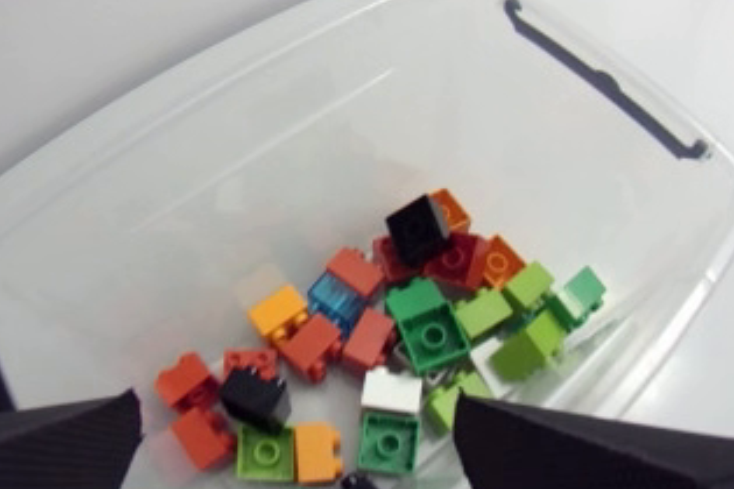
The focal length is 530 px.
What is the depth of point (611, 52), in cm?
19.6
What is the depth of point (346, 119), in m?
0.254
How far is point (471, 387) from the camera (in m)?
0.275
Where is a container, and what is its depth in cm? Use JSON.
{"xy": [157, 196], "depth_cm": 21.7}
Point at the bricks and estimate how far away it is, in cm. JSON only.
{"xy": [387, 334], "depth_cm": 29.4}
